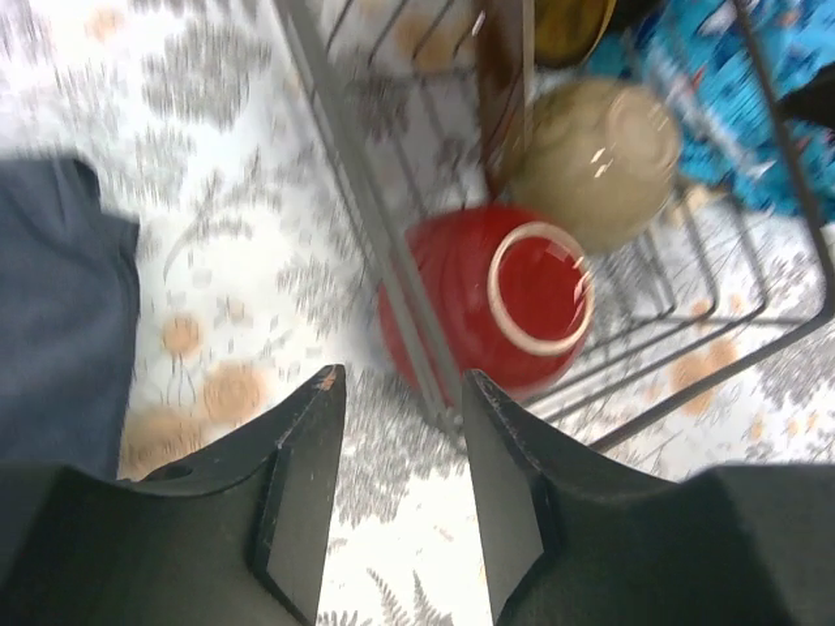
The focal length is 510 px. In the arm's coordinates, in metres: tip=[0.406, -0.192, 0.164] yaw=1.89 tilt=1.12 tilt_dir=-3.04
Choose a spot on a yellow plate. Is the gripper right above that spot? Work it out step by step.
Yellow plate: at (569, 29)
Spot straight below the gripper: (300, 398)
Error right in the image ≈ 0.122 m
Error up in the image ≈ 0.204 m
Image right, in the arm's axes = (cos(yaw), sin(yaw)) = (cos(1.89), sin(1.89)) = (-0.314, 0.949)
Image up, in the arm's axes = (-sin(yaw), cos(yaw)) = (-0.949, -0.314)
Move = error right · image right + error up · image up = 0.122 · (-0.314, 0.949) + 0.204 · (-0.949, -0.314) = (-0.232, 0.052) m
Target = tip + move = (0.406, -0.192) + (-0.232, 0.052) = (0.174, -0.140) m
Length of the move = √((-0.232)² + 0.052²) = 0.238 m
Lined up (within 0.02 m)? 0.238 ≥ 0.02, so no
